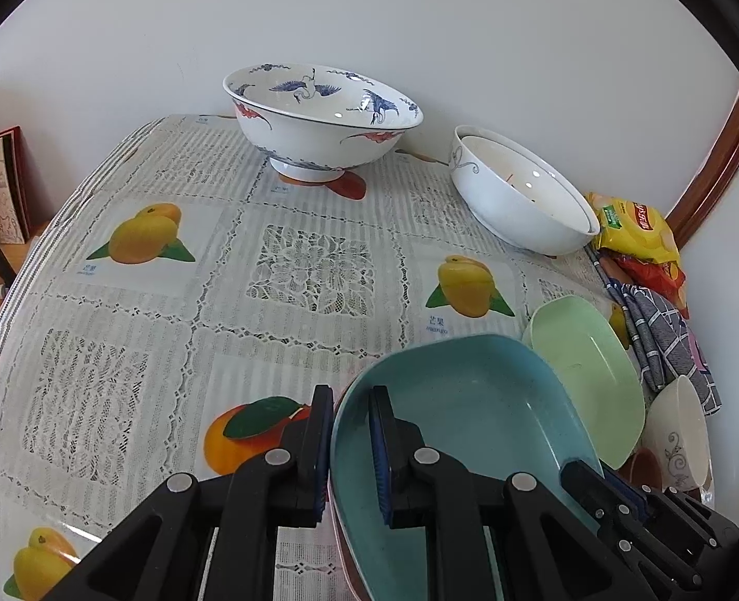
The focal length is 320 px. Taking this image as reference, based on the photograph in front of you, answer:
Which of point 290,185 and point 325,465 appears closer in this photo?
point 325,465

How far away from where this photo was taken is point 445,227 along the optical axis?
295 millimetres

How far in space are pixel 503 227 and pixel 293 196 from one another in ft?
0.63

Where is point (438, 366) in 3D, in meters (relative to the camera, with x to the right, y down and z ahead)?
(0.034, 0.032, 0.150)

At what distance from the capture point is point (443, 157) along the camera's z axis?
39.7 centimetres

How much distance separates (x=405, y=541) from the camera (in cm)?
10.3

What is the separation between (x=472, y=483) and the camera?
0.07 m

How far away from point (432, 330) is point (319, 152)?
15.2 centimetres

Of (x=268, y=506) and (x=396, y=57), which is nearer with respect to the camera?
(x=268, y=506)

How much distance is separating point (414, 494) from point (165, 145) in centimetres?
36.4

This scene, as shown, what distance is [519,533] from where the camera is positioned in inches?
2.03

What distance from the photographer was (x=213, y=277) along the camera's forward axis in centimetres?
18.4

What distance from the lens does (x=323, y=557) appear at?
0.11 meters

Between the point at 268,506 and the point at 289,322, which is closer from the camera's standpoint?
the point at 268,506

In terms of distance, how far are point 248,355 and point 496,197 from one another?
0.24 meters

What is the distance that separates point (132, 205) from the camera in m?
0.20

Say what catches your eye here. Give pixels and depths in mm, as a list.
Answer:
- white bowl (520, 197): 243 mm

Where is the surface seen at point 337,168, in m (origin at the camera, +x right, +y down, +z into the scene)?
(-0.025, -0.109, 0.246)
